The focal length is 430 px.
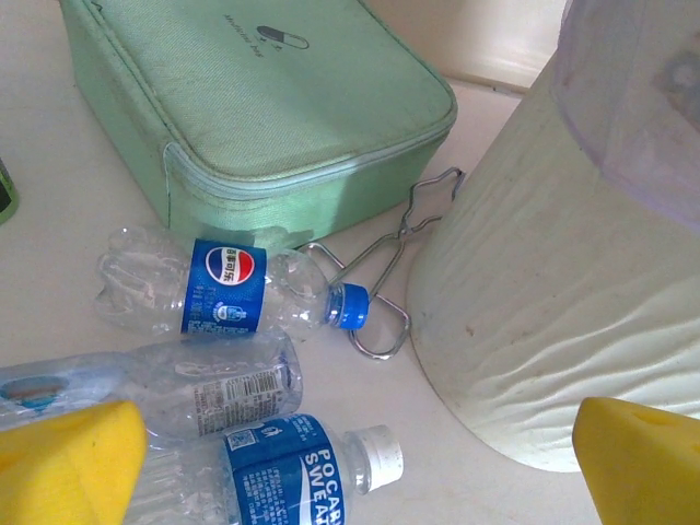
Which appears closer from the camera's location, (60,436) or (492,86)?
(60,436)

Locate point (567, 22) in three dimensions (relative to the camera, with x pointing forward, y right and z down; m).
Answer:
(0.186, 0.095, -0.105)

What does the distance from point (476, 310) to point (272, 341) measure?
4.55 inches

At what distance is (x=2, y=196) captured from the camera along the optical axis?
25.6cm

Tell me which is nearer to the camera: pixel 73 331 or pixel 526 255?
pixel 526 255

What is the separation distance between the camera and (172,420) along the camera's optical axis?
20.0 cm

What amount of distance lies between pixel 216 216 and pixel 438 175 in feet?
0.81

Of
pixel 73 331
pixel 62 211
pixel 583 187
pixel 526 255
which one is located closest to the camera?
pixel 583 187

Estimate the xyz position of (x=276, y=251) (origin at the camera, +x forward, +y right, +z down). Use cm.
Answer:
(26.5, -4.6, -0.7)

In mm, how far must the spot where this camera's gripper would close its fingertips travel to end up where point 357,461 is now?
140

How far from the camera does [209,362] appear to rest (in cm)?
21.8

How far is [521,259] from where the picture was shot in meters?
0.20

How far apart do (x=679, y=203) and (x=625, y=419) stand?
0.306 feet

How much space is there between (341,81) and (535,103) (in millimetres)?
153

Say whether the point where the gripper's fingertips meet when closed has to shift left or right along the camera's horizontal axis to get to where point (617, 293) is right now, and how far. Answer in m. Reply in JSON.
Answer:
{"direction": "right", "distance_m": 0.102}

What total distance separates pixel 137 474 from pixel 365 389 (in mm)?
208

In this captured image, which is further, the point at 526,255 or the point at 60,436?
the point at 526,255

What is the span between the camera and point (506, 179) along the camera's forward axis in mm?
214

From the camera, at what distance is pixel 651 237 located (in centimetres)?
14.9

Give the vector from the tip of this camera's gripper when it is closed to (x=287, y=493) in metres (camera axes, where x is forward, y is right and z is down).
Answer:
(0.093, -0.029, 0.066)

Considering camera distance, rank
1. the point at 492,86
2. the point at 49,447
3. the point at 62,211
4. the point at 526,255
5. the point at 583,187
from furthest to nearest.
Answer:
the point at 492,86 > the point at 62,211 > the point at 526,255 > the point at 583,187 > the point at 49,447

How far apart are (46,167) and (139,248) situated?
13.8 centimetres

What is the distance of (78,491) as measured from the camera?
74mm

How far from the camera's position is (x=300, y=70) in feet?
0.99

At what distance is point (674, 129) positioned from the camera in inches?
5.26

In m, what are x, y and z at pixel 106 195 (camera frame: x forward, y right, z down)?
(0.302, -0.172, -0.047)

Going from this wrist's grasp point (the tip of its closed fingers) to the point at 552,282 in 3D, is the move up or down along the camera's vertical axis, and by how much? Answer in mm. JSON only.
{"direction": "up", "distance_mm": 26}
